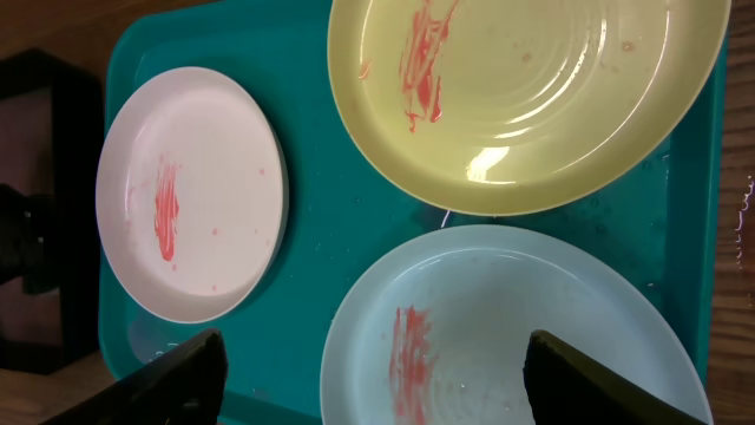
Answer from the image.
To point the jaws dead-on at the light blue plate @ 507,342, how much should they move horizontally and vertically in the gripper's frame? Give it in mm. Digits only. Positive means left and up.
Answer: -72, -80
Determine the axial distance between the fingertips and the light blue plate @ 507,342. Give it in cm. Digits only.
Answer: 8.8
